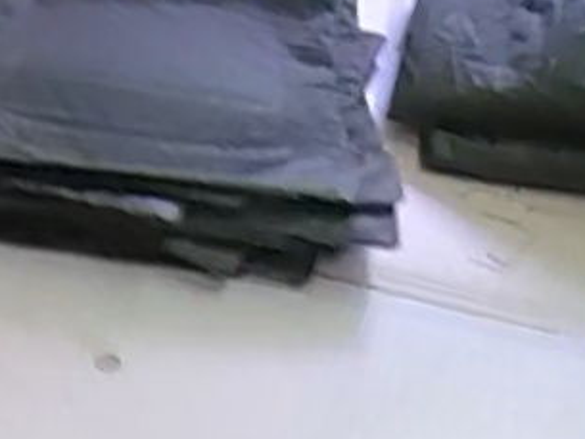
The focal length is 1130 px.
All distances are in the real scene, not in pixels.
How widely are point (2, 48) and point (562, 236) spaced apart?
40.4 centimetres

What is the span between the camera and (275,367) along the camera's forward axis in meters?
0.607

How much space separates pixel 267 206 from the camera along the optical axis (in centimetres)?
65.0

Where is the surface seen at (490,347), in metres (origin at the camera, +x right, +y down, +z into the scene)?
(0.110, 0.073, 0.662)

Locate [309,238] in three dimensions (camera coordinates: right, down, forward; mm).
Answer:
(9, 11, 661)

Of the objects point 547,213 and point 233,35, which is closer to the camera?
point 547,213

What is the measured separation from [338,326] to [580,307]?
0.515 ft

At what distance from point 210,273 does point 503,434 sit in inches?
7.14

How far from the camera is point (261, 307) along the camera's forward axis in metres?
0.649

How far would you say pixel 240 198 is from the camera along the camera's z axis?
0.647 meters

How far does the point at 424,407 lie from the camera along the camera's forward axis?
60.0cm

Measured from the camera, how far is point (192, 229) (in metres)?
0.646

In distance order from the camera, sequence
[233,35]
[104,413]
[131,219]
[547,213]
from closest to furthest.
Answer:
1. [104,413]
2. [131,219]
3. [547,213]
4. [233,35]

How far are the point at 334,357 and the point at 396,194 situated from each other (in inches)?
4.44

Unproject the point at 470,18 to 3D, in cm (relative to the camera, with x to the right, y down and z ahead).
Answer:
(12.7, -14.6, 85.8)

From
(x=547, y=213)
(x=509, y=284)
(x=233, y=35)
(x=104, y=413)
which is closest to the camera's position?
(x=104, y=413)

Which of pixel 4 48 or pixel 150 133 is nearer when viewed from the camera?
pixel 150 133

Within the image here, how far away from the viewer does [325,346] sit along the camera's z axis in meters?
0.632

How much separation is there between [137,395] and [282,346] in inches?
3.80

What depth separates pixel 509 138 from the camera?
79.5 centimetres

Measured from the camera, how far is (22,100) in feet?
2.366

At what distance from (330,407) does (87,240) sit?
173mm

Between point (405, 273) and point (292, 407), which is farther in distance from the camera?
point (405, 273)
